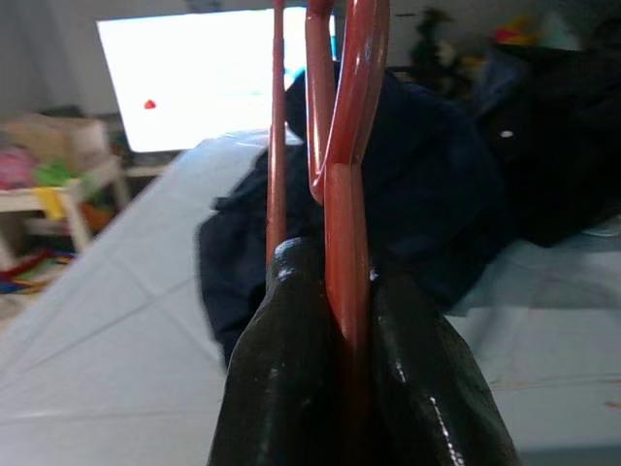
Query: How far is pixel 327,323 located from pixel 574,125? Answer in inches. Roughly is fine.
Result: 12 inches or so.
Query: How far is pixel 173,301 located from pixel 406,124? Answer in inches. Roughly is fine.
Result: 8 inches or so.
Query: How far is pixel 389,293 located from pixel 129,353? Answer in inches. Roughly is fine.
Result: 9 inches or so.
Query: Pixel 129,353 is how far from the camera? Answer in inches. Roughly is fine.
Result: The camera is 9 inches from pixel 129,353.
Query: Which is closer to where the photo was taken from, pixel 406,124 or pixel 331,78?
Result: Pixel 331,78 is closer.
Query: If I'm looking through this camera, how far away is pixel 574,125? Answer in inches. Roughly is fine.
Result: The camera is 11 inches from pixel 574,125.
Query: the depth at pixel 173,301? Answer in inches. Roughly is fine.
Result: Close to 11 inches.
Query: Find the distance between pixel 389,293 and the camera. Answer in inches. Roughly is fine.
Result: 3 inches.
